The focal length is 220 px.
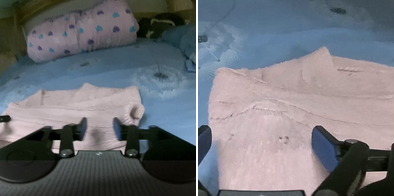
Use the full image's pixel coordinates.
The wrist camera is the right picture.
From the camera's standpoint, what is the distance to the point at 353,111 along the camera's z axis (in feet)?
0.718

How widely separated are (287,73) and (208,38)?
6.35 inches

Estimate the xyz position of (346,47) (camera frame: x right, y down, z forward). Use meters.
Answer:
(0.087, -0.085, 0.363)

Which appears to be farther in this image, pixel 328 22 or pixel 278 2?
pixel 278 2

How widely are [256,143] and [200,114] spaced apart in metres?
0.092

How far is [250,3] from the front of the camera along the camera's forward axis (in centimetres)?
48.9

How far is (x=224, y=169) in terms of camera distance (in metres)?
0.152

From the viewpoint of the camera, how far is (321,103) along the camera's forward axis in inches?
8.46

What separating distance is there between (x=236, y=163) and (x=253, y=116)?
4.6 cm

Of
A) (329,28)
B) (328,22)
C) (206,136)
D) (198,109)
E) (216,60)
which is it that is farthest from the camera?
(328,22)

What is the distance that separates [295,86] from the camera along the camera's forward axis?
26.2 centimetres

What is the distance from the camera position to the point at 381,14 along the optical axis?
0.561m

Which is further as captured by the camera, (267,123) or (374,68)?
(374,68)

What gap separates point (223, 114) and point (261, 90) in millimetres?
49

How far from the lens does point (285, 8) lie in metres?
0.490

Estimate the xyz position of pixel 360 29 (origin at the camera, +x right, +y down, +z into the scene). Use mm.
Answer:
(147, -147, 457)

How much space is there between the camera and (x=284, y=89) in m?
0.234
